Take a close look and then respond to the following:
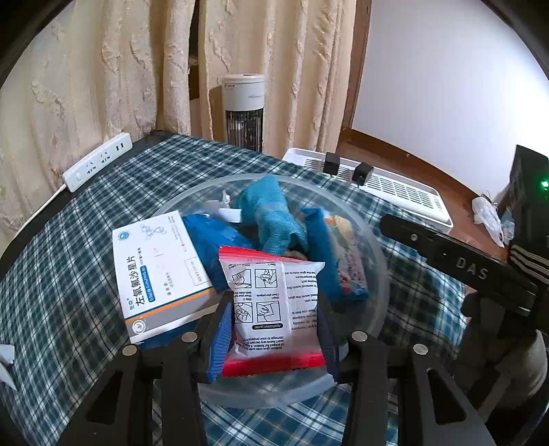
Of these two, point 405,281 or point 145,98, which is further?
point 145,98

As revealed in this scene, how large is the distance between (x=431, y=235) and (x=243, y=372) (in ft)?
0.470

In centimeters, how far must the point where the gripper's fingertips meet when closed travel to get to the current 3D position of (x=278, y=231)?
5.3

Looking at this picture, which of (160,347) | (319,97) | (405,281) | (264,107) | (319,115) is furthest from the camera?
(319,115)

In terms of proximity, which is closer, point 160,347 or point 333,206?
point 160,347

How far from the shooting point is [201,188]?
21.5cm

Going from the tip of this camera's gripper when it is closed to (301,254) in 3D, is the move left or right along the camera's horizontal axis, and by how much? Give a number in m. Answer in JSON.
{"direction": "right", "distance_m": 0.020}

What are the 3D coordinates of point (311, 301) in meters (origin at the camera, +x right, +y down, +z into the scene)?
(0.019, 0.033, 0.110)

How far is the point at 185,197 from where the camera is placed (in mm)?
207

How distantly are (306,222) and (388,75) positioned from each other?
242.4 cm

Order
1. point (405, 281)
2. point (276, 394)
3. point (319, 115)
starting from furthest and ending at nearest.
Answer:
point (319, 115)
point (405, 281)
point (276, 394)

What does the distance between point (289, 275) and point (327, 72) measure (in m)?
1.026

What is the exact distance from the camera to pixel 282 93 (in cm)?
67.4

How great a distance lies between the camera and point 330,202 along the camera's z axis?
0.719 ft

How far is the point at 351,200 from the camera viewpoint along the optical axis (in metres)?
0.264

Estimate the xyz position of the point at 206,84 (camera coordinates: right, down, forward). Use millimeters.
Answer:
(-178, -398, 409)

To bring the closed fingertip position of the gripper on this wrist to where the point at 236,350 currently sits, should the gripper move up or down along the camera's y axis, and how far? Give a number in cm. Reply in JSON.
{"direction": "down", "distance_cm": 2.2}

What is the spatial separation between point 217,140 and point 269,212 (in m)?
0.493

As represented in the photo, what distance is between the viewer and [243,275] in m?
0.115

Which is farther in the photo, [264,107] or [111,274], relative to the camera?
[264,107]

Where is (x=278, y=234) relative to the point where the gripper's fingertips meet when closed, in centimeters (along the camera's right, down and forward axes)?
(0.2, -4.0, 3.2)

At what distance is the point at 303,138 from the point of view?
95.2 centimetres

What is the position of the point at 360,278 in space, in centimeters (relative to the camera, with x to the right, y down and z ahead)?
(6.5, 2.9, 15.3)

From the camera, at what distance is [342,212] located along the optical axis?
8.26 inches

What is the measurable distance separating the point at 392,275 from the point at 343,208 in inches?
3.45

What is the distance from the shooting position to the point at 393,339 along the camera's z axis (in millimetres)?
151

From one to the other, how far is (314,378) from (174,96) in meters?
0.554
